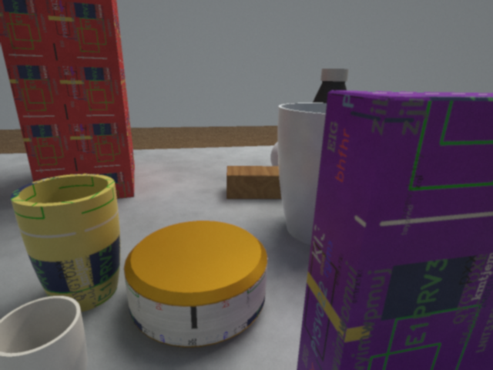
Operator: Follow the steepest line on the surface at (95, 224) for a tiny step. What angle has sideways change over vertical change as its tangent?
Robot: Around 1°
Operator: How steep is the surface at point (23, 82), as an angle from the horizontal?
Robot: Around 90°
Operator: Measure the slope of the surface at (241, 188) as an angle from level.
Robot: Around 90°
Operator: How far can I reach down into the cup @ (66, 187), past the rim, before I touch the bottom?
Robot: Around 65 mm
